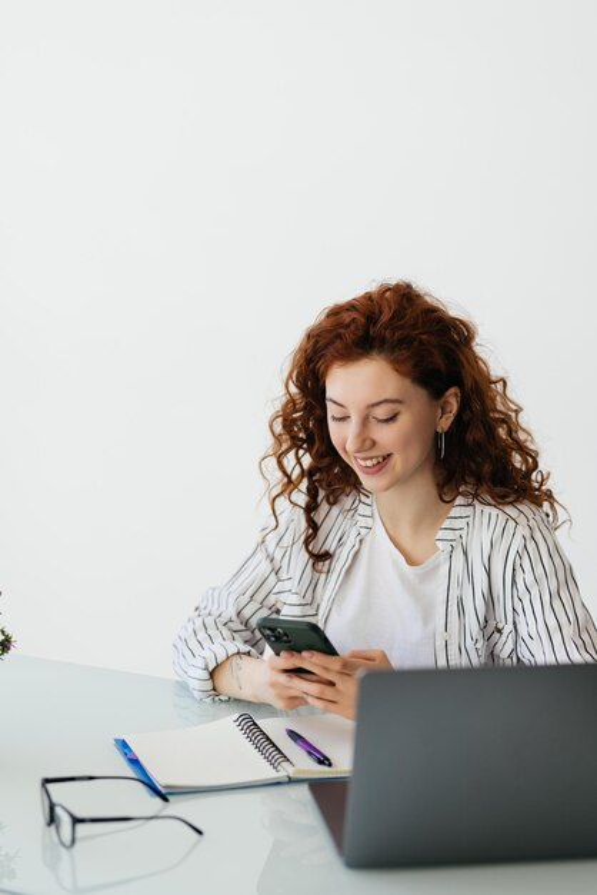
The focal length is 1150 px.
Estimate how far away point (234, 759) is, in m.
1.649
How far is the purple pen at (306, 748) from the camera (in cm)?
166.7
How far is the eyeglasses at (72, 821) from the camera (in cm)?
140.5
